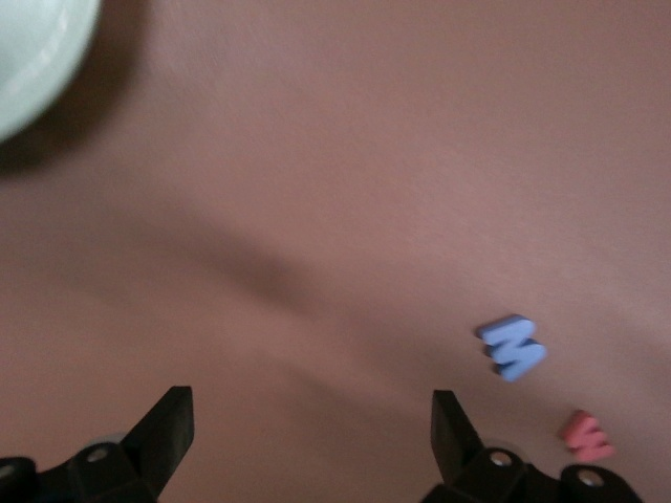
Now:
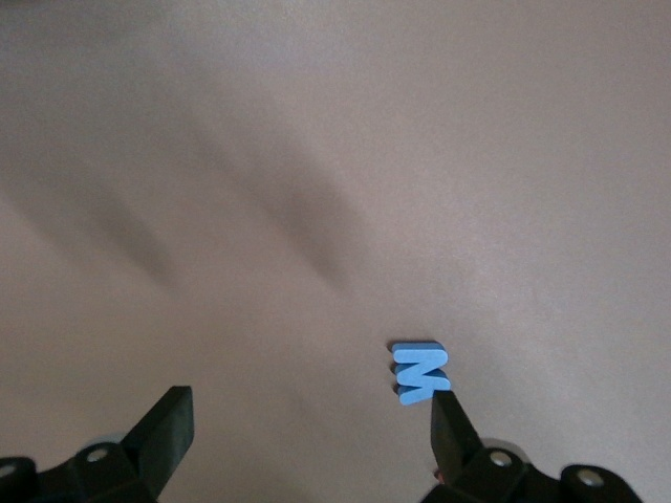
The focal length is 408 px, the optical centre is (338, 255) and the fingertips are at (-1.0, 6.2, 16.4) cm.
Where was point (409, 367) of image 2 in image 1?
[501, 345]
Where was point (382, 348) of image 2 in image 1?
[470, 336]
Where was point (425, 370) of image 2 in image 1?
[516, 343]
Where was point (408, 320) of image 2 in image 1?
[484, 304]
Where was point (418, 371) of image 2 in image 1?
[510, 346]
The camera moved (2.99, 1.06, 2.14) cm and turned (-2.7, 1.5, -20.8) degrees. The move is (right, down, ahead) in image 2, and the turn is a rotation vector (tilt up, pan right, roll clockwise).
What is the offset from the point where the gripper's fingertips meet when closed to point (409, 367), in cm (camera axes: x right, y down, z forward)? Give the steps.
In image 1: (501, 345)
Lens distortion: small
With the camera's turn undone = (501, 345) rotated by (2.7, -1.5, 20.8) degrees = (449, 374)
Parallax in x = 449 - 409 = 40 px
Pixels from centre = 449 - 338 = 111 px
Depth = (focal length * move right - pixels from centre * move ahead) / parallax = (408 * 2.99 - 111 * 2.14) / 40 = (1219.92 - 237.54) / 40 = 982.38 / 40 = 24.6 cm
Right of the camera = (x - centre x) * depth / focal length = (409 - 338) * 24.6 / 408 = 4.3 cm
Down from the camera = (y - centre y) * depth / focal length = (367 - 255) * 24.6 / 408 = 6.8 cm
From the fingertips = (right, down, depth) - fingertips = (4.3, 6.8, 24.6) - (-1.0, 6.2, 16.4) = (5.3, 0.6, 8.2) cm
Between the fingers? no
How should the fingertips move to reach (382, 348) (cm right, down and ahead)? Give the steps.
In image 1: (470, 336)
Lens distortion: small
With the camera's turn undone = (470, 336) rotated by (2.7, -1.5, 20.8) degrees = (424, 355)
Parallax in x = 424 - 382 = 42 px
Pixels from centre = 424 - 338 = 86 px
Depth = (focal length * move right - pixels from centre * move ahead) / parallax = (408 * 2.99 - 86 * 2.14) / 42 = (1219.92 - 184.04) / 42 = 1035.88 / 42 = 24.7 cm
Right of the camera = (x - centre x) * depth / focal length = (382 - 338) * 24.7 / 408 = 2.7 cm
Down from the camera = (y - centre y) * depth / focal length = (348 - 255) * 24.7 / 408 = 5.6 cm
From the fingertips = (right, down, depth) - fingertips = (2.7, 5.6, 24.7) - (-1.0, 6.2, 16.4) = (3.7, -0.6, 8.3) cm
Between the fingers? no
